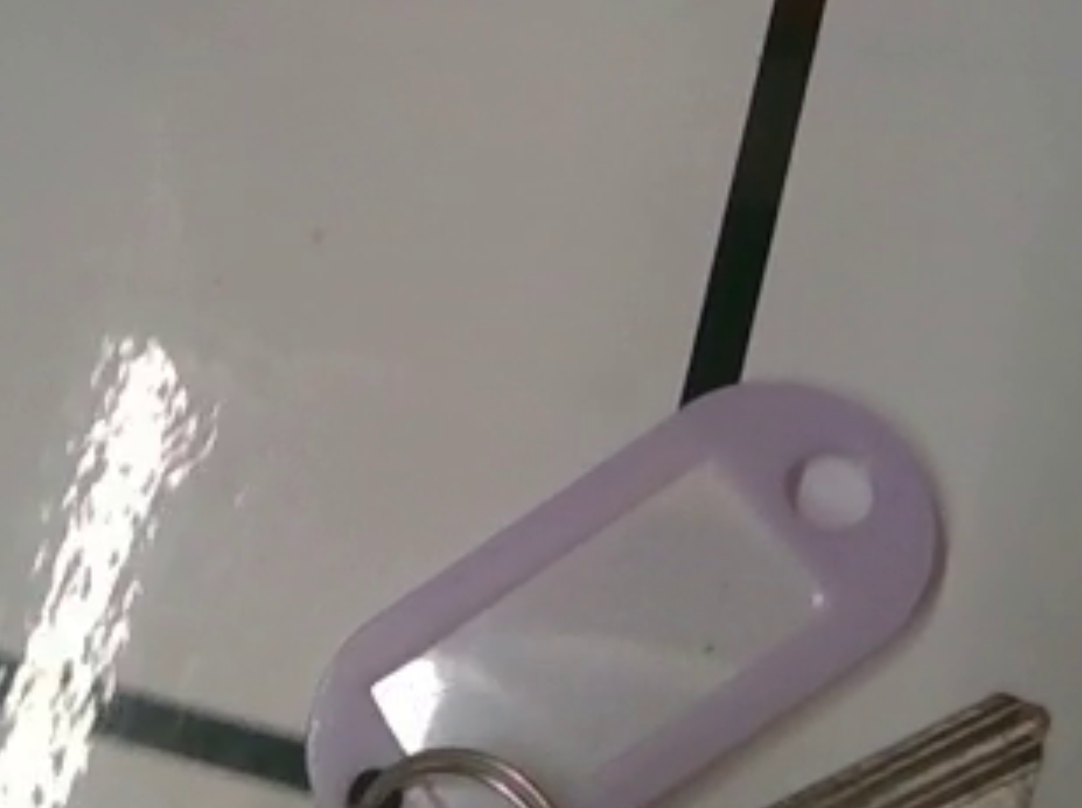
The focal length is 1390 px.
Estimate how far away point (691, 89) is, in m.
0.11
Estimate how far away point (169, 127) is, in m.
0.11
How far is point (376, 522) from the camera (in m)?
0.10
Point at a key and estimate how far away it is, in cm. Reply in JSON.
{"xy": [929, 792], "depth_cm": 9.7}
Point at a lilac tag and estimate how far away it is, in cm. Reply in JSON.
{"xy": [751, 547], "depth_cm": 10.1}
